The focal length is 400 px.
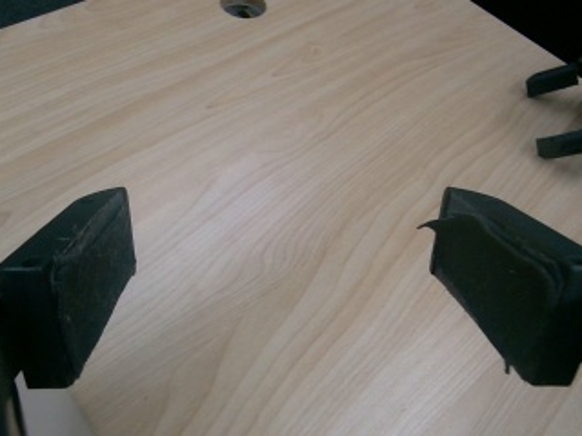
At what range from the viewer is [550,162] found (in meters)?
0.393

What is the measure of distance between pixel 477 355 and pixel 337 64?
290mm

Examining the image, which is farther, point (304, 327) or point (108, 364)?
point (304, 327)

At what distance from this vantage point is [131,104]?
0.323 m

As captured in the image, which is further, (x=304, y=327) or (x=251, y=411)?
(x=304, y=327)

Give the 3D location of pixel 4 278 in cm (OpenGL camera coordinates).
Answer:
(-4.8, -1.0, -6.2)

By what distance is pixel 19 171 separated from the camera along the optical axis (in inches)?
10.61

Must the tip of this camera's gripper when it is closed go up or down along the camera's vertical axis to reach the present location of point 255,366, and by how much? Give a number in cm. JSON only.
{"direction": "down", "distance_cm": 8.5}

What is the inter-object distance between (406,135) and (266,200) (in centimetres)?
15.6

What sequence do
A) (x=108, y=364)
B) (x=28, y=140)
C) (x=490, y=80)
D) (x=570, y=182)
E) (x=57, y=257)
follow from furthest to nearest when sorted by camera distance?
(x=490, y=80), (x=570, y=182), (x=28, y=140), (x=108, y=364), (x=57, y=257)

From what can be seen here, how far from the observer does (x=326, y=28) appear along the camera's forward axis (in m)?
0.432

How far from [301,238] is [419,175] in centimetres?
12.8

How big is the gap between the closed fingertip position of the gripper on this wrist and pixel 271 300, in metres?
0.159

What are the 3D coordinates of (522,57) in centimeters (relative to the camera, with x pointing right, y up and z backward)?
(26.8, 18.7, -48.0)

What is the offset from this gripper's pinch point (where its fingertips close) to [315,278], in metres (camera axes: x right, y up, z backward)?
(0.016, -0.036, -0.165)

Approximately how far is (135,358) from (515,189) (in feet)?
1.112

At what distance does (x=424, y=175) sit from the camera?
1.149ft

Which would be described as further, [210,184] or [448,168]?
[448,168]

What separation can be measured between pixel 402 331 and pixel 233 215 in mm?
143

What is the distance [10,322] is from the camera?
6.5 cm

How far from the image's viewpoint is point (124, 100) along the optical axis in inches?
12.72

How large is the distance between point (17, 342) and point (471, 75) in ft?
1.576

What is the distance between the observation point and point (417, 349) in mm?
269

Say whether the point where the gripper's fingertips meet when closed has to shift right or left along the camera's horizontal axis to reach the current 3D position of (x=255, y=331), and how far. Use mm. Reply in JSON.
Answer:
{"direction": "left", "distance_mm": 24}

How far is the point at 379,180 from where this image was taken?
0.336 metres

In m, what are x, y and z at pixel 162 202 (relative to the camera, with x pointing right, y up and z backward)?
(-0.095, 0.011, -0.283)

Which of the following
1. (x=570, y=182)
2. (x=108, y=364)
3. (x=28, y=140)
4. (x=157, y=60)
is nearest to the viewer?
(x=108, y=364)
